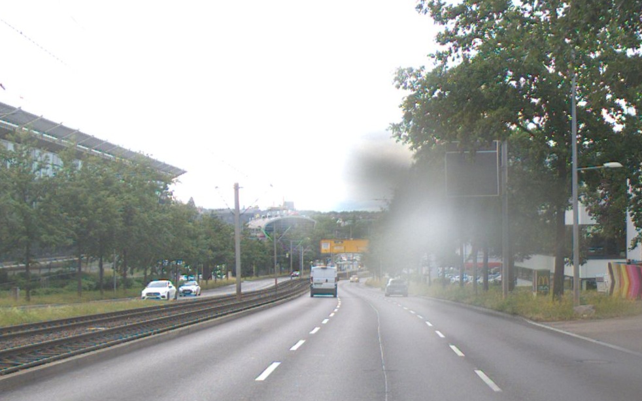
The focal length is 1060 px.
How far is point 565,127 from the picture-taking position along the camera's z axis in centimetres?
3680

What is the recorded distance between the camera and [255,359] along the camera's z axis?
60.0 ft

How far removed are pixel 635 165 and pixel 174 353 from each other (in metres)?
21.6

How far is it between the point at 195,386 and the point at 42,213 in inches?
2565

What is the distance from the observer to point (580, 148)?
36.6 m

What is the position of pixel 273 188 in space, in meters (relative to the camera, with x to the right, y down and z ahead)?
(-3.14, -0.74, 70.54)

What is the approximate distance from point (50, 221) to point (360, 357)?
207 ft

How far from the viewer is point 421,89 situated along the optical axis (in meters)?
37.0

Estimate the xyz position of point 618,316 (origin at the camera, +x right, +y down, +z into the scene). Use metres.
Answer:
(8.99, 3.33, 31.28)

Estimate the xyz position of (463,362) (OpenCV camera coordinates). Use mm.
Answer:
(2422, 2634, 17744)

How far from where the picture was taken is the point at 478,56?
112 feet

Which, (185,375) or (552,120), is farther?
(552,120)

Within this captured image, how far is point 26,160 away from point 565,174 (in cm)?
4880

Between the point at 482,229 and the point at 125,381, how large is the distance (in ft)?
145

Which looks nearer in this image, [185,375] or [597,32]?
[185,375]

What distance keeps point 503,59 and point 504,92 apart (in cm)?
252

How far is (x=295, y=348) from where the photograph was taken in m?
21.0

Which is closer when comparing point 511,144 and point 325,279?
point 511,144

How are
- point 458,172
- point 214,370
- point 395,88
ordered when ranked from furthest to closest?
1. point 458,172
2. point 395,88
3. point 214,370

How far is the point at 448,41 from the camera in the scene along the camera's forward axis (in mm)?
40789

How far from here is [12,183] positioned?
76.1m

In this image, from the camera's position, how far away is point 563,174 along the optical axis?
3858cm

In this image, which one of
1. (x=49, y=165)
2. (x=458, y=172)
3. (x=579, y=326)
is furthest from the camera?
(x=49, y=165)
